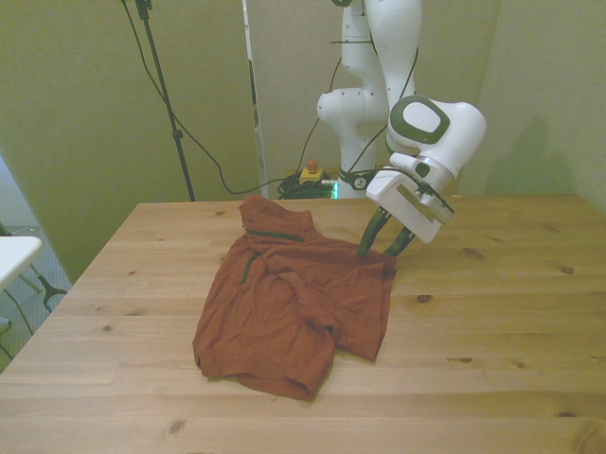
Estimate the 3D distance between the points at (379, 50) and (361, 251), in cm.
42.6
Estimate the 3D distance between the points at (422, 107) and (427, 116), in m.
0.021
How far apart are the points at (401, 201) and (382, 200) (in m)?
0.045
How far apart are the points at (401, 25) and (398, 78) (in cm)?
11.2
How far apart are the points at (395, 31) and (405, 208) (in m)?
0.351
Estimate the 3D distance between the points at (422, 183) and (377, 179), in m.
0.090
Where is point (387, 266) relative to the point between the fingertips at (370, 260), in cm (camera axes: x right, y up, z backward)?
3.6, -1.2, -1.2
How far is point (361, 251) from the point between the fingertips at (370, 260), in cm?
4.2
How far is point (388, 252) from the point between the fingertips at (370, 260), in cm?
4.8
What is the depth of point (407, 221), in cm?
71.1
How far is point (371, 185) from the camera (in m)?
0.672
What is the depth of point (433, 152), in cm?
68.6
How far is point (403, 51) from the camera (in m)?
0.769
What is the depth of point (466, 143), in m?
0.674
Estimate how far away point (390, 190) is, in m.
0.662
